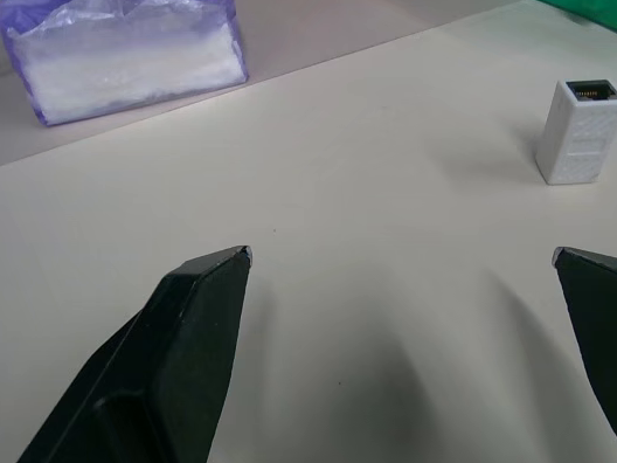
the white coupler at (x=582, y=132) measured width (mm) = 23
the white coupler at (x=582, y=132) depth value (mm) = 160
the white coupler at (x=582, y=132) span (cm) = 4
